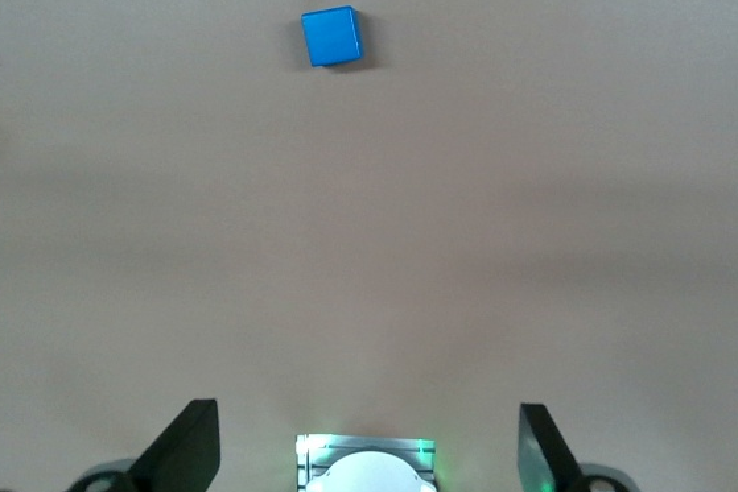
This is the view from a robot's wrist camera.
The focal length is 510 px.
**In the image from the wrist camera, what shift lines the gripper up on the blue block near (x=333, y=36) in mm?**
left: 59 millimeters, then up: 207 millimeters

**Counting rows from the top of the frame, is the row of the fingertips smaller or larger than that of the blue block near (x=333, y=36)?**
larger

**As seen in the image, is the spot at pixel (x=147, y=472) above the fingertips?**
no

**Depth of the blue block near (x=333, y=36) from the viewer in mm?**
493 millimeters

